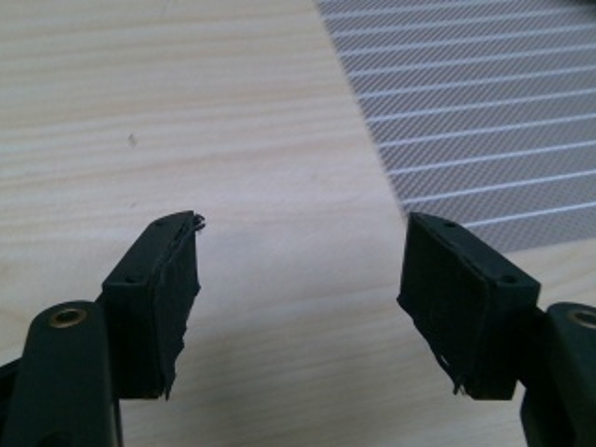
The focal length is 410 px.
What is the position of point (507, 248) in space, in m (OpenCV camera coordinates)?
(0.070, 0.008, 0.140)

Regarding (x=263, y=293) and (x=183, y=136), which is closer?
(x=263, y=293)

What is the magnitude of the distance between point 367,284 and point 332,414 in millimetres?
40

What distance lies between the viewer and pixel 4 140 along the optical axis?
0.144m

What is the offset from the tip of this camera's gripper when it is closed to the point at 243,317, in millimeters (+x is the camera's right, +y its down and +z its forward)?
(-18, 21, 8)

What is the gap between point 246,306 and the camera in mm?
123

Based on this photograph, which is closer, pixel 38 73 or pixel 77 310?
pixel 77 310

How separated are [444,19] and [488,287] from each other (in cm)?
16.6

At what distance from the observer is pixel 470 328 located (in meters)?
0.077

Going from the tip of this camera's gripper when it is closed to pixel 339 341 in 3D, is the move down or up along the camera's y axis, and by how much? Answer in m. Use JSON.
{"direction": "down", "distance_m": 0.028}

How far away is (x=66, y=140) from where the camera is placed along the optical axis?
0.146 m

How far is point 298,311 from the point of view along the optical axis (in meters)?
0.124

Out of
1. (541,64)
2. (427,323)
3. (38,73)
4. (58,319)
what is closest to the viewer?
(58,319)

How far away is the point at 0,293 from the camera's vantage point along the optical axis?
118mm

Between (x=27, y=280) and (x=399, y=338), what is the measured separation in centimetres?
11.6

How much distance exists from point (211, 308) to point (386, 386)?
0.056m

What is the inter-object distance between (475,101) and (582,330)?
0.128 m

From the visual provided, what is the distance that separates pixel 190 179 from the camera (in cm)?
14.3

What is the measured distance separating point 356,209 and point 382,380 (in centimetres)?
5.6

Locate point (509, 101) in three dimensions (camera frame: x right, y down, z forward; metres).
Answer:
(0.087, -0.050, 0.172)

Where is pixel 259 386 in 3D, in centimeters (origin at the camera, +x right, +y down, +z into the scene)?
(-1.1, 4.6, 11.3)

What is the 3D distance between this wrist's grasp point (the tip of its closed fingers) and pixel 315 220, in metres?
0.027

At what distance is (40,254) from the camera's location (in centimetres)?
12.5

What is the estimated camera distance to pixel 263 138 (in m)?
0.154

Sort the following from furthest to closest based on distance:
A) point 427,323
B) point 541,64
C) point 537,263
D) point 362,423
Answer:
point 541,64, point 537,263, point 362,423, point 427,323

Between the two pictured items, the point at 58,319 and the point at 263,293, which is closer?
the point at 58,319

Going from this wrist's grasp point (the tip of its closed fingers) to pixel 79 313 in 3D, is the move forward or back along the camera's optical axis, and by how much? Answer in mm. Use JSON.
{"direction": "back", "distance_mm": 49}
